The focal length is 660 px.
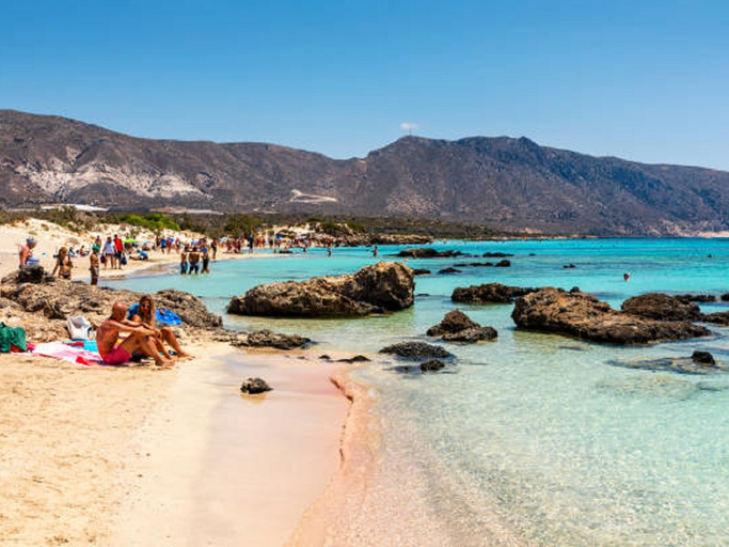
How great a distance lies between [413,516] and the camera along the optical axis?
191 inches

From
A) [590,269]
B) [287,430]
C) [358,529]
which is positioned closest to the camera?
[358,529]

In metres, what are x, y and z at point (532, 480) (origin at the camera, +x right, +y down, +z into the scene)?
(1.44, 1.77, 5.60)

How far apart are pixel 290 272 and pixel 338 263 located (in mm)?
11552

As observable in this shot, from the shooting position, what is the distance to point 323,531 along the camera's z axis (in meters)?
4.51

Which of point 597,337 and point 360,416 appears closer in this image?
point 360,416

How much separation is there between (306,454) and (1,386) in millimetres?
3433

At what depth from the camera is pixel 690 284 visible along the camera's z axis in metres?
29.6

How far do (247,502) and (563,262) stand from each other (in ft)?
170

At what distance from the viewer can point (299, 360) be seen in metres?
10.9

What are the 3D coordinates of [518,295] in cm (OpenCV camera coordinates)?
(512, 73, 2179)

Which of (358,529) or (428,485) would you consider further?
(428,485)

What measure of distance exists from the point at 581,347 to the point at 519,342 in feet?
4.05

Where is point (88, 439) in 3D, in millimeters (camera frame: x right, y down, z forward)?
(-2357, 1417, 5667)

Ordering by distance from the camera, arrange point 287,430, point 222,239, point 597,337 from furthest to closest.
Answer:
point 222,239 > point 597,337 > point 287,430

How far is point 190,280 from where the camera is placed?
29.0m

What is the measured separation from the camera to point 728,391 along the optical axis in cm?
874

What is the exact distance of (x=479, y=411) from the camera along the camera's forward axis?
7.75 metres

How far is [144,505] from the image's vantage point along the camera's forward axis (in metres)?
4.55

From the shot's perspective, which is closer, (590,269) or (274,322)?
(274,322)

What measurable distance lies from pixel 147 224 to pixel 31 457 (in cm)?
6481

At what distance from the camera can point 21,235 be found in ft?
132

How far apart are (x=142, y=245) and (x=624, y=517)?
51.0m
